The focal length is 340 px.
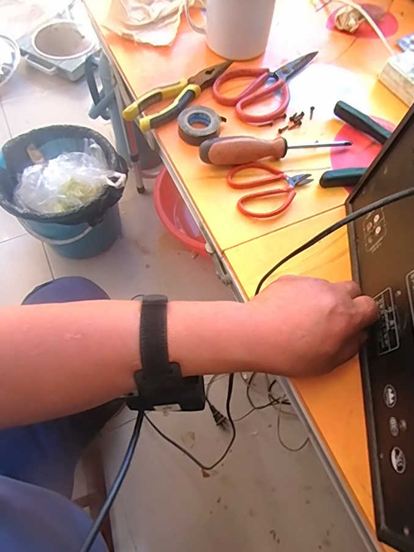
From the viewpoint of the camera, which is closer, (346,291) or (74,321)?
(74,321)

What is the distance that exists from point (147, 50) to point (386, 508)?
636mm

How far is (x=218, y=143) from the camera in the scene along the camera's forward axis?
0.403 metres

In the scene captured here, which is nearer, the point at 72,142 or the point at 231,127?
the point at 231,127

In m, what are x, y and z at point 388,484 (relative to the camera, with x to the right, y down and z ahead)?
(0.149, 0.171, 0.283)

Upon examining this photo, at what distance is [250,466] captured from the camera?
771 millimetres

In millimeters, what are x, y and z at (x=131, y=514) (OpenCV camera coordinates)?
(-157, 497, 717)

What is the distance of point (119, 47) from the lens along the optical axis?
0.543 metres

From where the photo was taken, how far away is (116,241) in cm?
101.7

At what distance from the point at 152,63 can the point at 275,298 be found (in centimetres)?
43.2

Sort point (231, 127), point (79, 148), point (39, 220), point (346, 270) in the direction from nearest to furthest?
point (346, 270), point (231, 127), point (39, 220), point (79, 148)

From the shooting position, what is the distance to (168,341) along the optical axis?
26.4 centimetres

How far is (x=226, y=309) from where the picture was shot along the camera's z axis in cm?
29.2

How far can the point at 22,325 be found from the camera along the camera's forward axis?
24.5 centimetres

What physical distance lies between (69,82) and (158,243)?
0.736 meters

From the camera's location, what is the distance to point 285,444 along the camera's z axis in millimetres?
776

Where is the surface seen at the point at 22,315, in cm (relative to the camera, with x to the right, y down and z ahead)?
(-13.3, 2.8, 24.9)

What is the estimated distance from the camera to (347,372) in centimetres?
34.0

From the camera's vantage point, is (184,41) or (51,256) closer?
(184,41)

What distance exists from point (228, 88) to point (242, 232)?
24.8cm

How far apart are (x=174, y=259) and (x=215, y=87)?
55.3 centimetres

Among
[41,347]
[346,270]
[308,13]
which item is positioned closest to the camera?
[41,347]

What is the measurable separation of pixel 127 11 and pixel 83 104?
2.684 ft
